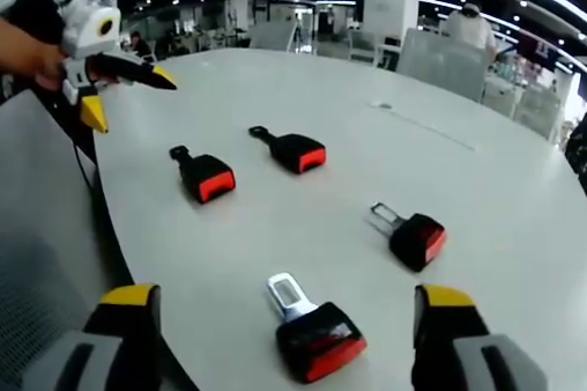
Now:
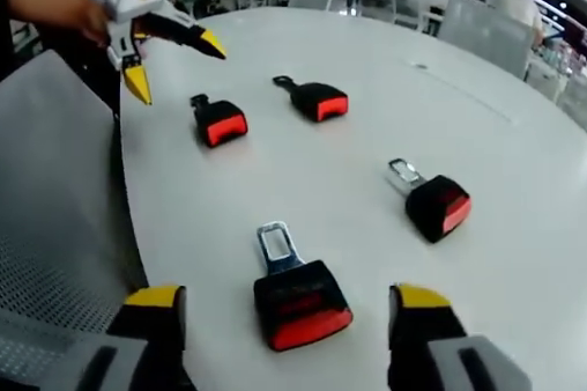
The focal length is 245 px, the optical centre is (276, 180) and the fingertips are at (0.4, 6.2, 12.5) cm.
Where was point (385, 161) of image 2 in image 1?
[366, 206]
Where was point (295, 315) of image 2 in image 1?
[319, 350]
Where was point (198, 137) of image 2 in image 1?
[187, 193]
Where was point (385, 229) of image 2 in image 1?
[375, 267]
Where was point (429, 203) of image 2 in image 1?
[410, 239]
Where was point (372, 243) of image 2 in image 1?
[366, 280]
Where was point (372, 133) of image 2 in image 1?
[349, 179]
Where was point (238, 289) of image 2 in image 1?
[261, 336]
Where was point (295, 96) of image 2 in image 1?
[274, 148]
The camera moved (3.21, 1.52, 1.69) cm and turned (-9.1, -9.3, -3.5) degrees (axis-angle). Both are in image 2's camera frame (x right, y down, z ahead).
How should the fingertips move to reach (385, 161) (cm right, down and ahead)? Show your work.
Same point in image 1: (366, 206)
Lens distortion: too large to triangulate
Depth by eye: about 23.6 cm
Right of the camera: about 11.3 cm
Down from the camera: about -2.0 cm
Offset = (right, down, depth) - fingertips = (11.3, -2.0, 23.6) - (0.4, 6.2, 12.5) = (10.9, -8.2, 11.1) cm
Between the fingers? no
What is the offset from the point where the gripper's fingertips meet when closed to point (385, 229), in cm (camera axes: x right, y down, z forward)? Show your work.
Same point in image 1: (375, 267)
Lens distortion: too large to triangulate
Depth by eye: about 18.0 cm
Right of the camera: about 8.7 cm
Down from the camera: about 3.9 cm
Offset = (right, down, depth) - fingertips = (8.7, 3.9, 18.0) - (0.4, 6.2, 12.5) = (8.3, -2.3, 5.5) cm
Between the fingers? no
